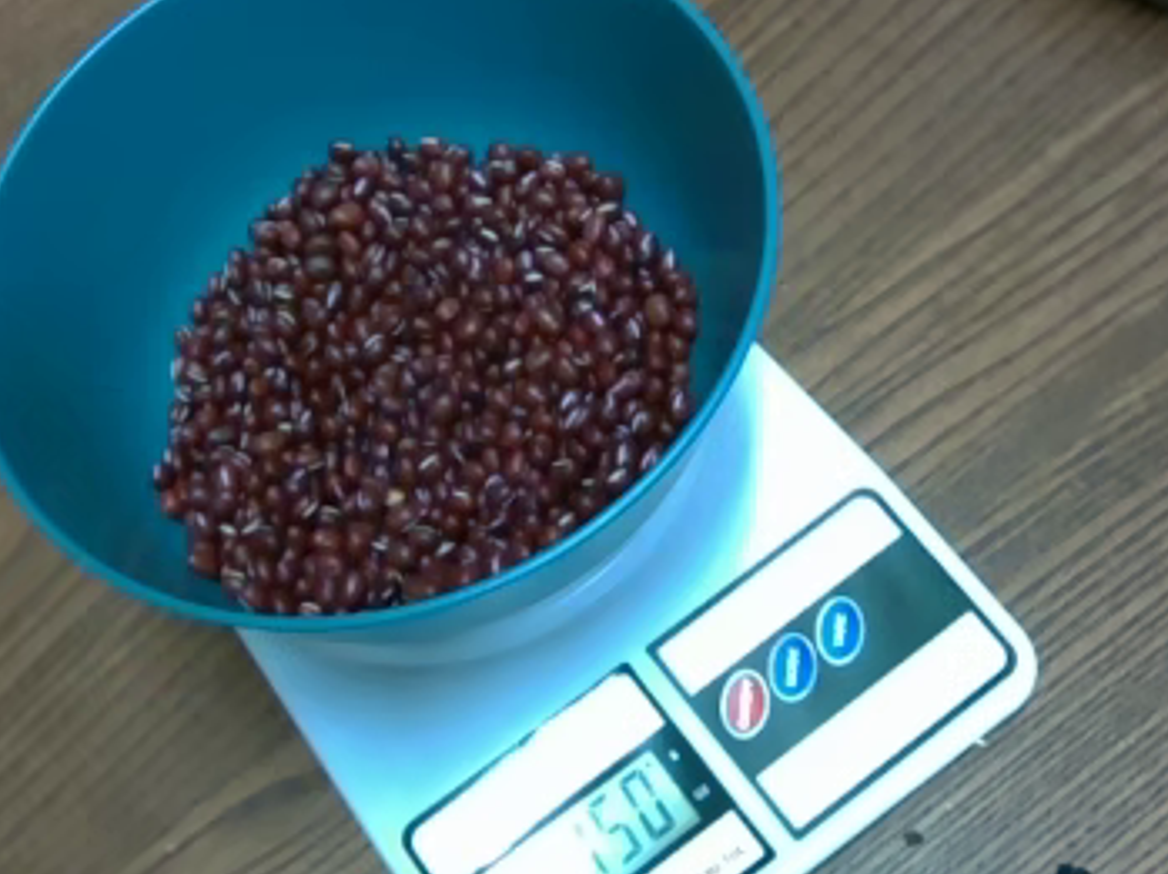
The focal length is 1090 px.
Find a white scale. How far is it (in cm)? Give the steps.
Location: (607, 771)
Endpoints: (386, 859), (912, 508)
Span in the image = √((912 − 386)² + (859 − 508)²) = 632 px
Physical span ≈ 15.2 cm
Distance from the camera = focal length × physical span ÷ span in the image = 1090 × 15.2 ÷ 632 = 26.2 cm
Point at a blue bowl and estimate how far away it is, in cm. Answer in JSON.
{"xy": [282, 58], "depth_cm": 26.2}
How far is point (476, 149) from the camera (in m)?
0.284
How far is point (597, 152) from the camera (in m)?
0.269
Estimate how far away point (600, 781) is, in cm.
25.5
